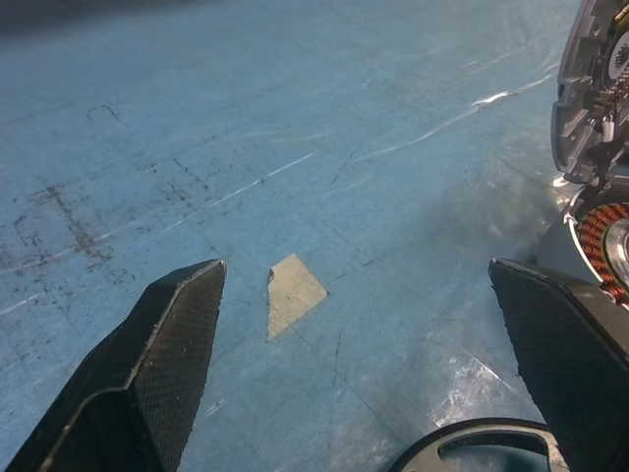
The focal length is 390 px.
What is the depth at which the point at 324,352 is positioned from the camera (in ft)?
0.444

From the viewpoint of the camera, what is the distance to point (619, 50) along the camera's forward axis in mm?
121

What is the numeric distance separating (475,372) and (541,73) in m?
0.272

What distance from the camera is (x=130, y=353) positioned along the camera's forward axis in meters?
0.062

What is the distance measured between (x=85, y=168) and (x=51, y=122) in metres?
0.054

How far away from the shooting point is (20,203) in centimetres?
17.6

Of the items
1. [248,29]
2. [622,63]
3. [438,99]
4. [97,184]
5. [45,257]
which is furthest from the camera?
[248,29]

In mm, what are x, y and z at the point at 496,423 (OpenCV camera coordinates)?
(53, 54, 110)

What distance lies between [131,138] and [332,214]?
0.122m

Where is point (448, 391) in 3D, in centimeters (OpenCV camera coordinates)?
(4.5, 5.2, 12.9)

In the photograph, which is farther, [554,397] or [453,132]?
[453,132]

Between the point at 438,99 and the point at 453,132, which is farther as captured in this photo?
the point at 438,99

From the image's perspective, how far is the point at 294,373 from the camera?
0.425 feet

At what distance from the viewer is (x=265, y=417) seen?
0.120m

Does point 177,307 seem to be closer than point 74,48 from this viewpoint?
Yes

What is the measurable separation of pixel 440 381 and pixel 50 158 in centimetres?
21.2

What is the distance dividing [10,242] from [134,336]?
0.138 metres

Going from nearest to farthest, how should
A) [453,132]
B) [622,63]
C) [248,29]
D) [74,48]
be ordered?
[622,63], [453,132], [74,48], [248,29]

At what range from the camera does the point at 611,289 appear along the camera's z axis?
0.125 meters

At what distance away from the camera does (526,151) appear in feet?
0.741

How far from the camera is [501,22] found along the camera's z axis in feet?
1.219

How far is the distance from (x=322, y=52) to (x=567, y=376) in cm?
28.7

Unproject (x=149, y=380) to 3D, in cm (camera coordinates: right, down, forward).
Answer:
(-2.7, 2.3, 6.2)
